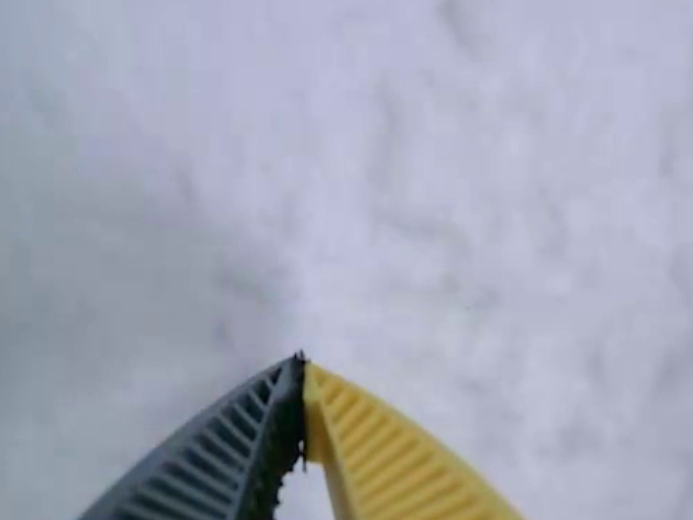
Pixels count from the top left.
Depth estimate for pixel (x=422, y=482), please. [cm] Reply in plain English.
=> The camera sees pixel (x=422, y=482) at a depth of 9.5 cm.
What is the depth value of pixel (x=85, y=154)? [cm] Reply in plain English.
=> From the lens, pixel (x=85, y=154) is about 12.3 cm away.
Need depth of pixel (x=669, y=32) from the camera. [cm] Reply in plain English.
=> Along the camera's viewing axis, pixel (x=669, y=32) is 11.4 cm out.
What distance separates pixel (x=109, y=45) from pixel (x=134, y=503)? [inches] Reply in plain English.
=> The actual distance between pixel (x=109, y=45) and pixel (x=134, y=503) is close to 3.2 in.
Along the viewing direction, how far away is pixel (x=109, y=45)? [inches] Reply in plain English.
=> In this image, the depth of pixel (x=109, y=45) is roughly 4.7 in.
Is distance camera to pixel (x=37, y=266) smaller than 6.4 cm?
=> no
